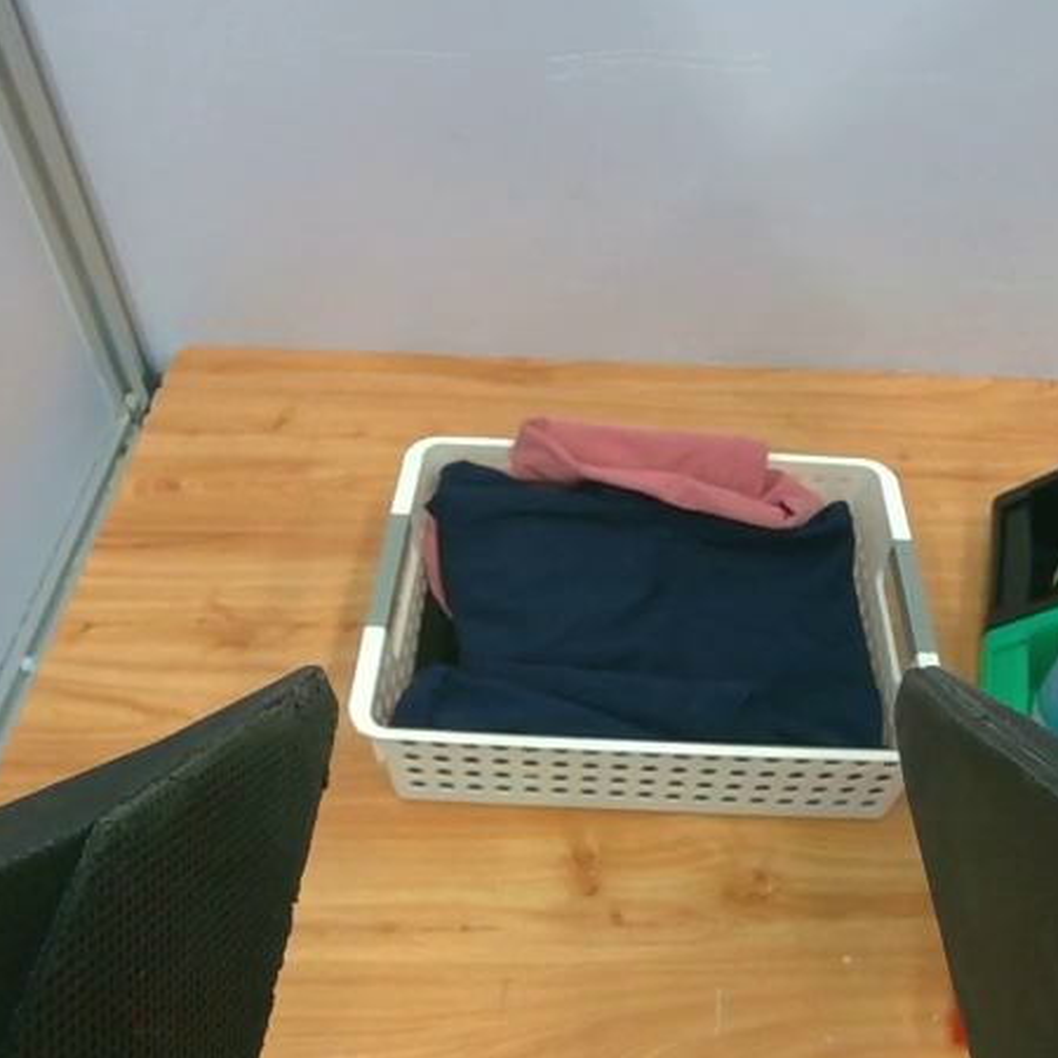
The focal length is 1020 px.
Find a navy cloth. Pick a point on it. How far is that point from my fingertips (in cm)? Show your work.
Where the fingertips would meet: at (615, 675), depth ≈ 14.9 cm
Navy cloth: at (654, 619), depth ≈ 56.8 cm
Forward = object depth − fingertip depth = 56.8 − 14.9 = 41.9 cm
Right of the fingertips ≈ 2.0 cm
Down from the fingertips ≈ 2.1 cm
Distance = √(forward² + right² + down²) = √(41.9² + 2.0² + 2.1²) = 42.0 cm
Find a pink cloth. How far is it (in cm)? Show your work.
Location: (701, 473)
Opposite edges: (519, 434), (816, 494)
Size in the image = √((816 − 519)² + (494 − 434)²) = 303 px
Actual size ≈ 18.2 cm
Depth = focal length × actual size / size in the image = 1020 × 18.2 / 303 = 61.3 cm
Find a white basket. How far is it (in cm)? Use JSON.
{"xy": [445, 762], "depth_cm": 50.6}
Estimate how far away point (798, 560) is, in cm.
60.0
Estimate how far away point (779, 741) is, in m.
0.505
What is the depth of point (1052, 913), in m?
0.097
